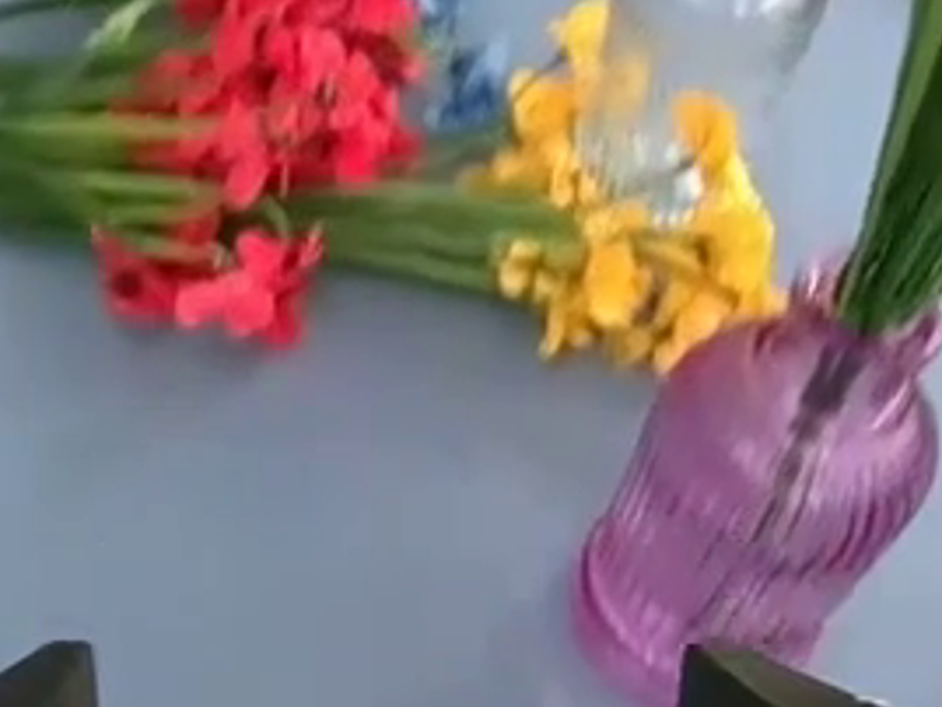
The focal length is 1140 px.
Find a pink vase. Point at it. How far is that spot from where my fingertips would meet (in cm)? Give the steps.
Where the fingertips would meet: pixel (420, 700), depth ≈ 10.9 cm
Pink vase: pixel (758, 519), depth ≈ 23.4 cm
Forward = object depth − fingertip depth = 23.4 − 10.9 = 12.5 cm
Right of the fingertips ≈ 8.2 cm
Down from the fingertips ≈ -1.6 cm
Total distance = √(forward² + right² + down²) = √(12.5² + 8.2² + (-1.6)²) = 15.0 cm
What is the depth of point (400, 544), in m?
0.328
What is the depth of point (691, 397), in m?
0.246
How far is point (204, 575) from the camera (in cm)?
32.2
